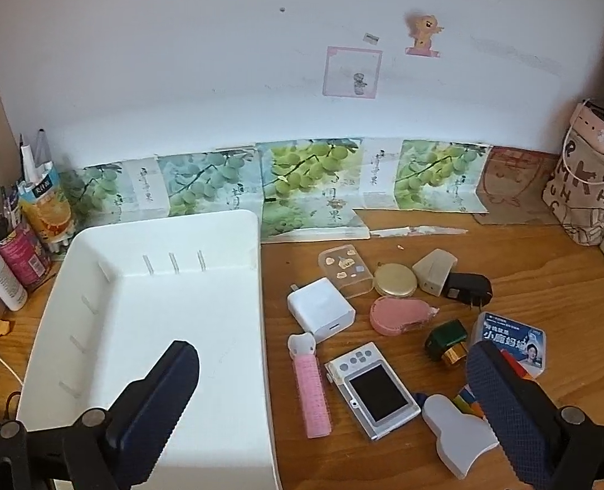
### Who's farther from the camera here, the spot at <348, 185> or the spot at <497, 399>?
spot at <348, 185>

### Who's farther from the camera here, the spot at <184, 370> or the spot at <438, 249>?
spot at <438, 249>

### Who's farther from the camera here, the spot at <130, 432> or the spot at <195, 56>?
spot at <195, 56>

